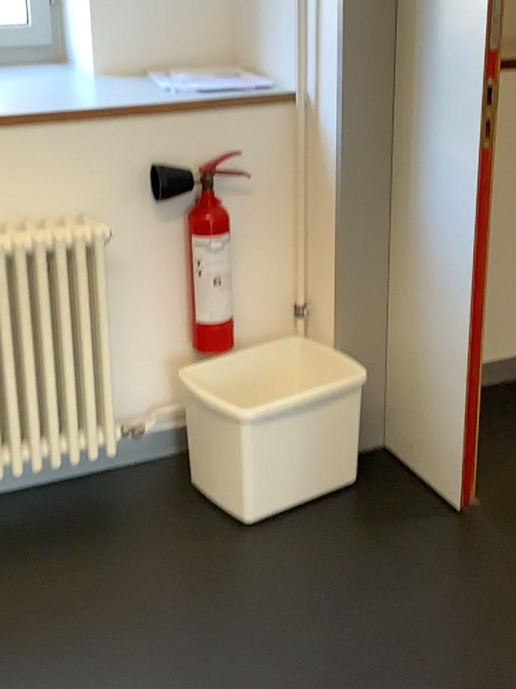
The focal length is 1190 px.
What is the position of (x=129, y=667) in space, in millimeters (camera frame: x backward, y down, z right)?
(-2421, 641, -253)

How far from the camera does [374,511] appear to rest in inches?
117

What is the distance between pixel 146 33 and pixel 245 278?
2.47ft

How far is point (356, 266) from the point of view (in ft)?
9.86

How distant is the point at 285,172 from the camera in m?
3.12

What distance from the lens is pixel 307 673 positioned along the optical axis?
2.39 meters

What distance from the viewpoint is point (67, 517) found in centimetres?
297

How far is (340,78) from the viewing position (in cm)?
284

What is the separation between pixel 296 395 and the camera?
9.50 ft

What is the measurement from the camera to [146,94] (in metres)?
2.97

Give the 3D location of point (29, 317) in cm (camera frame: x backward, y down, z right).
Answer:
(-283, -7, -54)

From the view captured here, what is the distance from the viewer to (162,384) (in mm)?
3063

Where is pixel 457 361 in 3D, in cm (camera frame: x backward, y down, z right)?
(-289, 4, 49)
